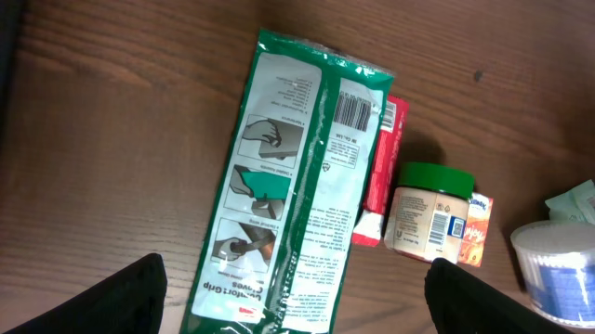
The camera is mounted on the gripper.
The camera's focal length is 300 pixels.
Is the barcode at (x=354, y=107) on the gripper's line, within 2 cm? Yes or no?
no

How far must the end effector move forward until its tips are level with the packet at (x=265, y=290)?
approx. 119 mm

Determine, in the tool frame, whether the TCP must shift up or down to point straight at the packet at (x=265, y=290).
down

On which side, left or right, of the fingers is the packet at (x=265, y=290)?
left

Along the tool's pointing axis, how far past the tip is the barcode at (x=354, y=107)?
approx. 215 mm

